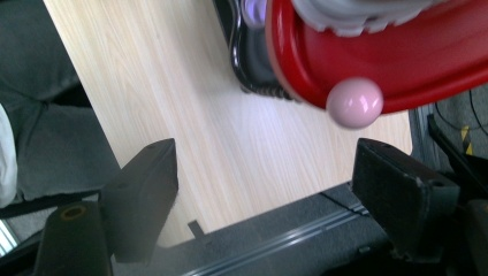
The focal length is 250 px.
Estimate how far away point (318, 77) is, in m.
0.172
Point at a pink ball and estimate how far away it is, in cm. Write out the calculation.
Position in the image: (355, 102)
Endpoints: (336, 122), (374, 83)
Size in pixels = √((374 - 336)² + (122 - 83)²) = 54 px
True size ≈ 3.0 cm
Distance from the camera = focal length × true size / size in pixels = 250 × 3.0 / 54 = 13.9 cm
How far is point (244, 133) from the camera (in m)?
0.495
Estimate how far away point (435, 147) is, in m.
1.341
